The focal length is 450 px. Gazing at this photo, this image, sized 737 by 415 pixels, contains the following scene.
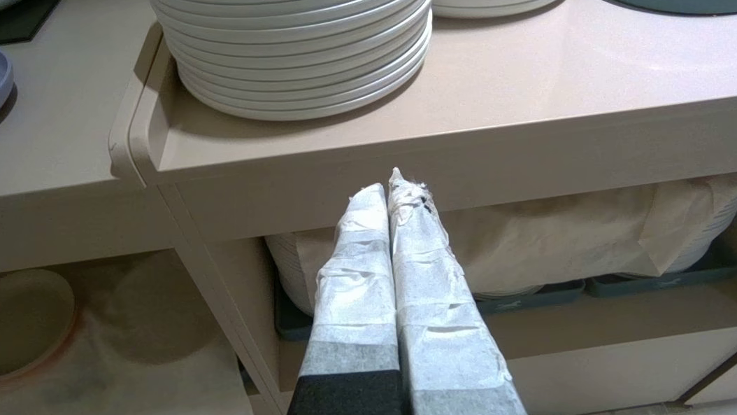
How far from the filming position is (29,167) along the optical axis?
34.3cm

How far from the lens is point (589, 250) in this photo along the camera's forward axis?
2.173 feet

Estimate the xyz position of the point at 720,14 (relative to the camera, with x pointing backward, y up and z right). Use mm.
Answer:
(-449, 187, 341)

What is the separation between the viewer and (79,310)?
714mm

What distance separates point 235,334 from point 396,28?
15.78 inches

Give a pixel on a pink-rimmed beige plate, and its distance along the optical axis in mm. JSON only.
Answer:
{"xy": [8, 322], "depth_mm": 713}

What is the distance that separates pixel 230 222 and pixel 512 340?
52.8cm

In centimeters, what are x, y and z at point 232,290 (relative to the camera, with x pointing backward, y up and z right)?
(-49.2, -9.3, -15.2)

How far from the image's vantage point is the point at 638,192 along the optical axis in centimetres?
61.8

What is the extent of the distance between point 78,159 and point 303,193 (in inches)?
7.03

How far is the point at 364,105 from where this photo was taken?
361mm

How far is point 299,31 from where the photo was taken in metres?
0.299

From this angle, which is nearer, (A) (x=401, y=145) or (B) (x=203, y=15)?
(B) (x=203, y=15)

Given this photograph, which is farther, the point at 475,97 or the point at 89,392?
the point at 89,392

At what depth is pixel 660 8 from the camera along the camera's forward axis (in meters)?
0.453

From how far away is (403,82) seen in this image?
382 mm

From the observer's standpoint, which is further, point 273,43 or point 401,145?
point 401,145

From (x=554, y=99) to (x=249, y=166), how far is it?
9.81 inches
